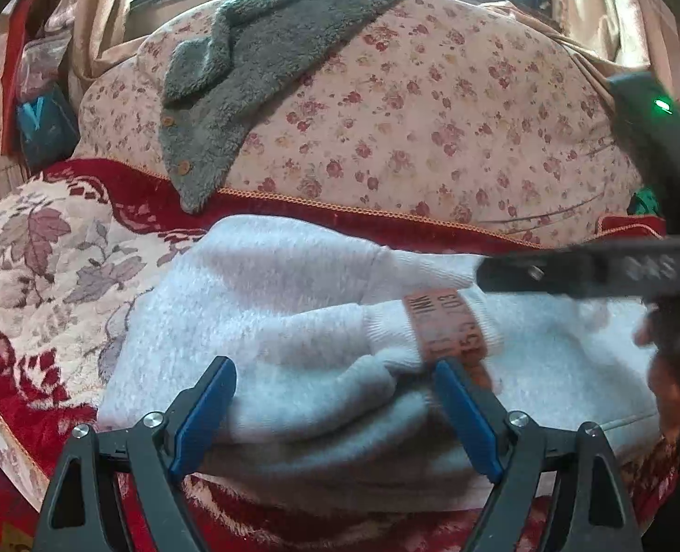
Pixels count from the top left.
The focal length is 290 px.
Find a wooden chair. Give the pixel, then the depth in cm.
I can't see the wooden chair here.
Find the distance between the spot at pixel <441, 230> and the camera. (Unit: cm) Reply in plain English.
44.4 cm from the camera.
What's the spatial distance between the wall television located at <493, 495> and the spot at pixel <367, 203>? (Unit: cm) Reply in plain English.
This photo doesn't show any wall television.
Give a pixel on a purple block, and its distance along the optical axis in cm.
No purple block in view, so I can't say.
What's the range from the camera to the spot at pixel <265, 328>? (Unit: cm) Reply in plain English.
Its depth is about 14.4 cm.
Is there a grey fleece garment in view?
yes
